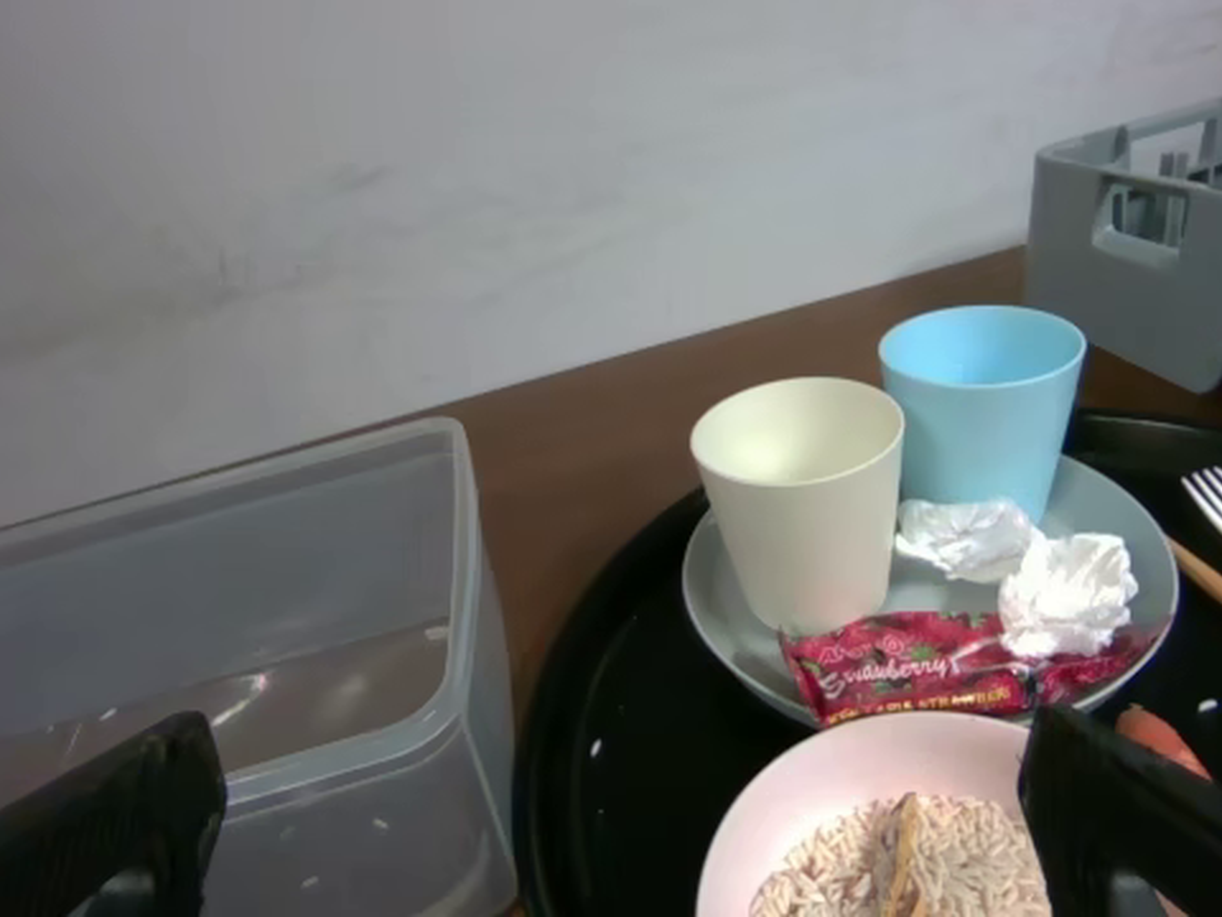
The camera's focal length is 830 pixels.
comparing the blue cup and the white tissue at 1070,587, the one that's actually smaller is the white tissue.
Going from the blue cup at 978,360 to the shiny red snack wrapper at 912,661 in camera left/right, up/down and forward/back terms: 2.0 in to the left, 4.5 in down and 2.6 in back.
Seen from the camera, the offset of the pale round plate at 1093,505 from the shiny red snack wrapper at 912,661 is 3.8 in to the right, 2.0 in up and 2.3 in forward.
Sliding the white tissue over to the blue cup would move it in the image in this vertical direction: up.
